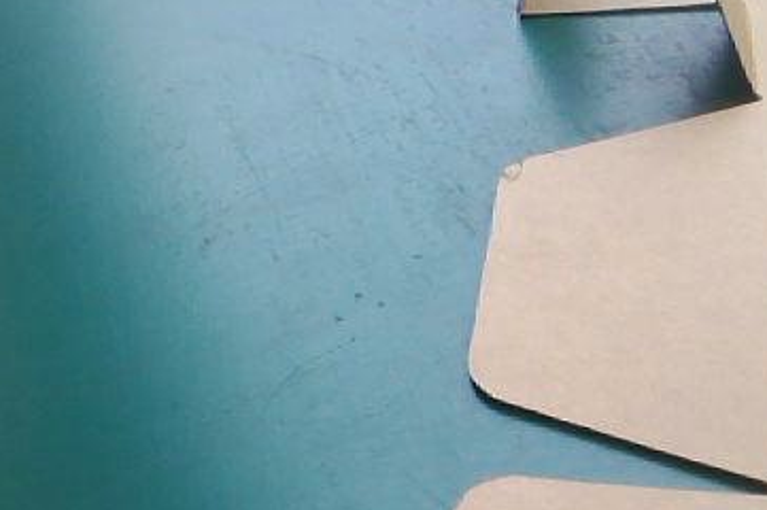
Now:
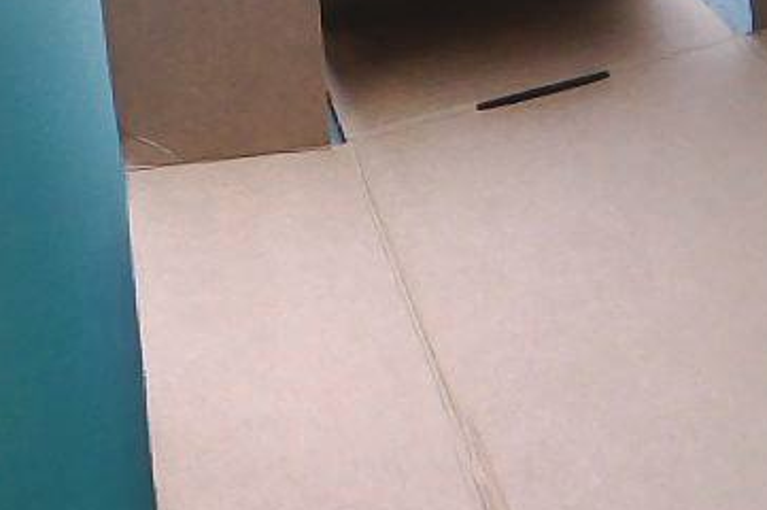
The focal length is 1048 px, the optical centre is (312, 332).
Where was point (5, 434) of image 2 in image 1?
[8, 433]
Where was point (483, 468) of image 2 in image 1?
moved
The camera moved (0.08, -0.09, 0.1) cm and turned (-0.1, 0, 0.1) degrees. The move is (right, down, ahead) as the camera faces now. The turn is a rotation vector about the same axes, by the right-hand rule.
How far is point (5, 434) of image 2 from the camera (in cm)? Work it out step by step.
In image 1: (8, 433)
Lens distortion: small
With the camera's turn undone = (8, 433) rotated by (0.1, 0, -0.1) degrees = (8, 432)
Parallax in x = 8 - 5 = 3 px, too small to triangulate
Depth ≈ 37.2 cm
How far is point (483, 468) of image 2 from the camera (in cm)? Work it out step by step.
In image 1: it moved, so can't triangulate
Depth ≈ 32.4 cm
